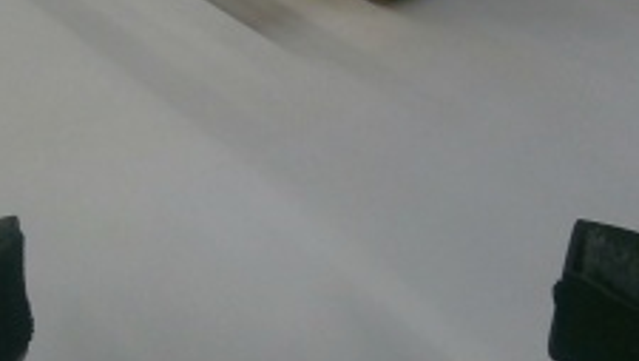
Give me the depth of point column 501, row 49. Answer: Around 30.8 cm.
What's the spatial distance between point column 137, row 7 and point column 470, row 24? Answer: Around 16.1 cm.
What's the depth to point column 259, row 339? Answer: Around 16.7 cm.
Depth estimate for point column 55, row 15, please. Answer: Around 25.3 cm.
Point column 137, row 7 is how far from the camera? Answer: Around 27.0 cm.
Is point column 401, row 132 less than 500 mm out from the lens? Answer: Yes.
